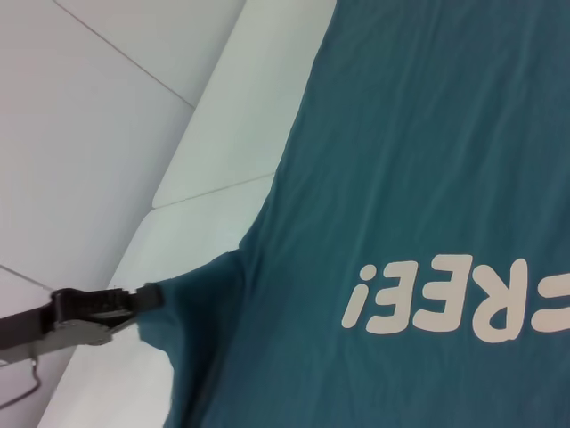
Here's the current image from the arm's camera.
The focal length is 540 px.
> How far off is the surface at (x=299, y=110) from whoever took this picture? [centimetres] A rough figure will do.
63 cm
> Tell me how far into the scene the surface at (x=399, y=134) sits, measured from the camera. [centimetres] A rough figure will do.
47 cm
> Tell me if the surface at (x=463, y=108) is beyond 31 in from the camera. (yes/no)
no
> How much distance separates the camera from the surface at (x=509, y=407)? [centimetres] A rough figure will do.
28 cm
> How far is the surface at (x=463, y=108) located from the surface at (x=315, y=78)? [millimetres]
248 mm
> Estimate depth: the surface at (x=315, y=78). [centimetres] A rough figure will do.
63 cm
